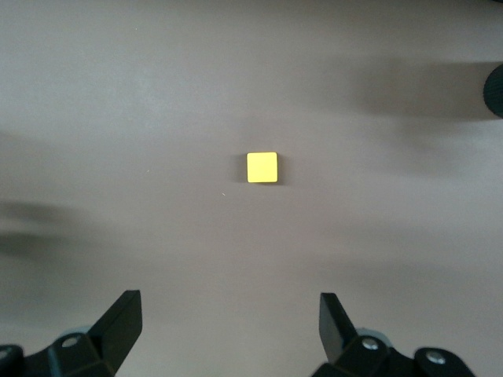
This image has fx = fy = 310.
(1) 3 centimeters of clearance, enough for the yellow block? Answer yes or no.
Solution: No
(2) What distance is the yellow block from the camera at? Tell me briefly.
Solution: Approximately 50.9 centimeters.
